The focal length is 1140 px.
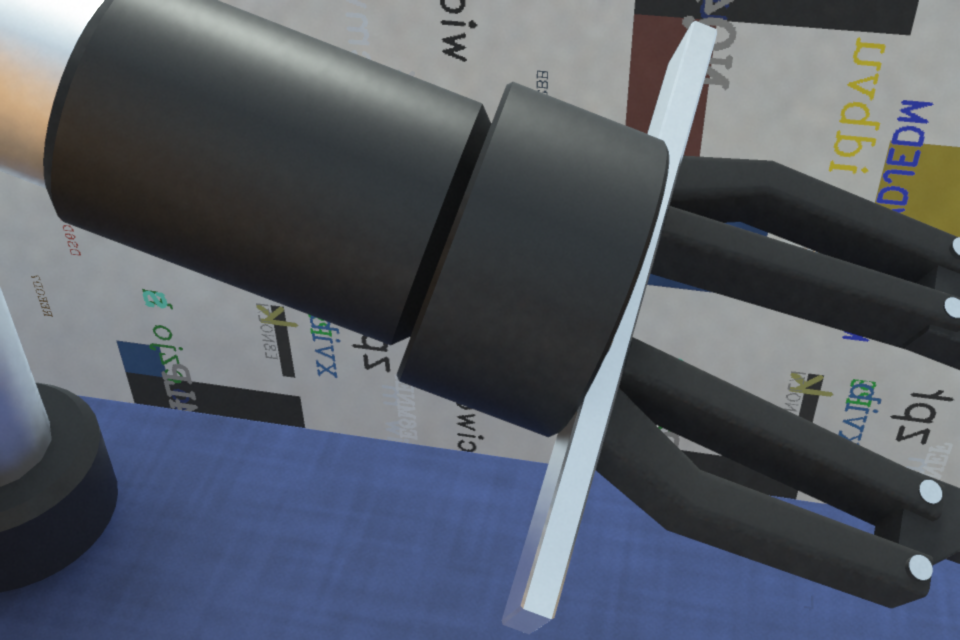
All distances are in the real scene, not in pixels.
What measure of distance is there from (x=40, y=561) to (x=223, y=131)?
21.8 centimetres

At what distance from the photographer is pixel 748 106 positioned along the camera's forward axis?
0.55 metres

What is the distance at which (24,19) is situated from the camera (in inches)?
7.95

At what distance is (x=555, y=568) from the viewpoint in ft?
0.63

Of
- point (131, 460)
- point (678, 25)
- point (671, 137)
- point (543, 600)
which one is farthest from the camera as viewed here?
point (678, 25)

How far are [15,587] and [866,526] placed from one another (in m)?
0.28

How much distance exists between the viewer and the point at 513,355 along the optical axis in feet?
0.66

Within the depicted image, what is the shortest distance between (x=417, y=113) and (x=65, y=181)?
0.06 m

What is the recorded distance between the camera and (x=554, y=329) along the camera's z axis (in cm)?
19.7

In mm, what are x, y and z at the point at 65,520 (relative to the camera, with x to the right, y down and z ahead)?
(-131, 63, 361)

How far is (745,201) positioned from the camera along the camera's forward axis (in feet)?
0.78

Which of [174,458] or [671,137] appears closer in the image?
[671,137]

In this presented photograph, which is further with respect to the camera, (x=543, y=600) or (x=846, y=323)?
(x=846, y=323)

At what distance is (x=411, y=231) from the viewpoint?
200mm

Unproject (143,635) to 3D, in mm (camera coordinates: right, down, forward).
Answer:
(-104, 98, 354)

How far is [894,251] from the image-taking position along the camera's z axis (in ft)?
0.79

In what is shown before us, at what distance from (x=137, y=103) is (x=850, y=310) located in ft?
0.47

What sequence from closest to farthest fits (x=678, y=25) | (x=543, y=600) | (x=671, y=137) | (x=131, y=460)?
(x=543, y=600) < (x=671, y=137) < (x=131, y=460) < (x=678, y=25)

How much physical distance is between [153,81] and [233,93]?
0.54 inches

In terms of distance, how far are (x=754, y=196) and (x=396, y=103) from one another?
79 mm

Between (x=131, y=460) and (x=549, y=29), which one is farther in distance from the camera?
(x=549, y=29)

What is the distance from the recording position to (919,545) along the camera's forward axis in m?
0.21

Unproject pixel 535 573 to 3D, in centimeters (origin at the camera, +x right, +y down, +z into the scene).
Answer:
(0.9, 4.3, 19.2)
